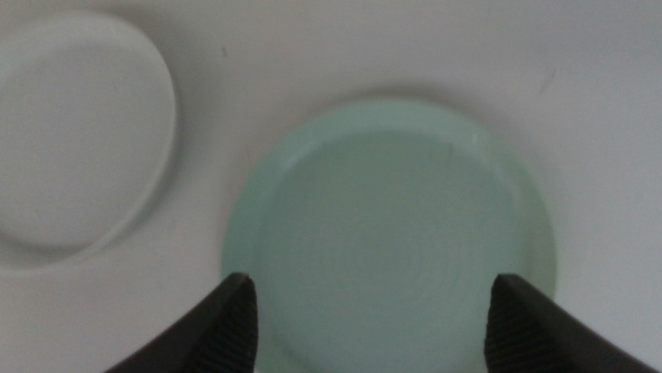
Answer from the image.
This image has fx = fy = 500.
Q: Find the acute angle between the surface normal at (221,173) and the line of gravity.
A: about 0°
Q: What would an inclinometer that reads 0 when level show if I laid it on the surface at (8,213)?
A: about 23°
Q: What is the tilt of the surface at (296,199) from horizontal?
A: about 9°
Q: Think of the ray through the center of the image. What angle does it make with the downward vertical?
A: about 20°
